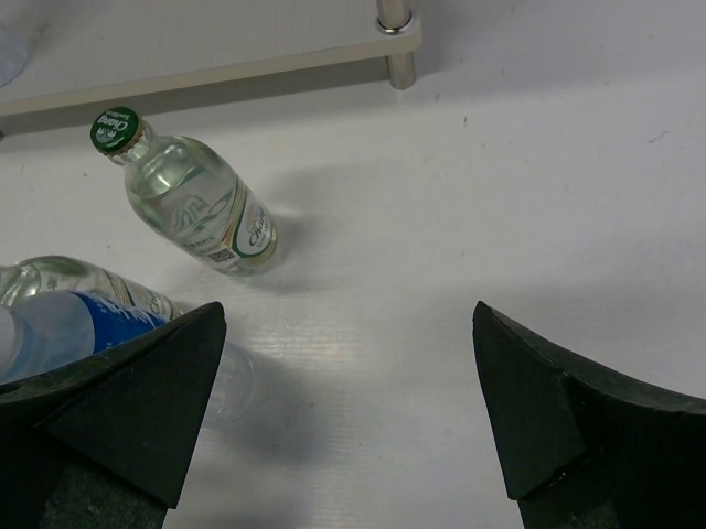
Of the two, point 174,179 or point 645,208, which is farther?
point 645,208

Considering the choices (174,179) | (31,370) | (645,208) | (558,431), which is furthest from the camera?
(645,208)

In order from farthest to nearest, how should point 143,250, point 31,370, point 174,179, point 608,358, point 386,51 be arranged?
point 143,250, point 386,51, point 608,358, point 174,179, point 31,370

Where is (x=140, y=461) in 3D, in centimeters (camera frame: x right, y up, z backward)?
(-4.9, -4.4, -9.6)

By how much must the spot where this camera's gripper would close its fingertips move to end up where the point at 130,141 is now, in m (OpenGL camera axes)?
(-0.112, 0.080, -0.069)

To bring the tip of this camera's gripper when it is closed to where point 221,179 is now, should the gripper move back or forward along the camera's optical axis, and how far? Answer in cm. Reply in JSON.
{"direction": "forward", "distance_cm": 12.0}

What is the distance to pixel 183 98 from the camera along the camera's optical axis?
44.6 cm

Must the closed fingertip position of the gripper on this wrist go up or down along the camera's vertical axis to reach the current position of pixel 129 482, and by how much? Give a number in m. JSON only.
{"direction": "down", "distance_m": 0.028}

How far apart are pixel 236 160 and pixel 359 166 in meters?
0.119

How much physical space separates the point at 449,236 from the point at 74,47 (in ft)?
1.289

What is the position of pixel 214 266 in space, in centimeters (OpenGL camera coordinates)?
(-11.0, -0.3, -32.4)

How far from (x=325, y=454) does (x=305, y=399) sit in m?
0.041

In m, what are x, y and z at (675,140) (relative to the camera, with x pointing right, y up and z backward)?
(0.244, 0.095, -0.333)

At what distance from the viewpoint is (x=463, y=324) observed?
0.317 m

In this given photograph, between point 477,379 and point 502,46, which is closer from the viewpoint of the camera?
point 477,379

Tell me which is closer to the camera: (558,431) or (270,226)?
(558,431)

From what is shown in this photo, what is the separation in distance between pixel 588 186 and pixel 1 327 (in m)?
0.365

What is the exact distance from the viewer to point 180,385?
116mm

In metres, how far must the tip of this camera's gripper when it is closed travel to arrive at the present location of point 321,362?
0.189

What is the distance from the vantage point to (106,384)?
0.083 metres

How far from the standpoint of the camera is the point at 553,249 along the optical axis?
1.059 ft

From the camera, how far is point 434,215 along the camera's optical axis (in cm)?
35.0

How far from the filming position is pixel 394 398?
12.15 inches

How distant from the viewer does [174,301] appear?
0.368m

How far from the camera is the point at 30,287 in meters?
0.232

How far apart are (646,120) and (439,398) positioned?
0.275m

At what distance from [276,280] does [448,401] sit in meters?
0.164
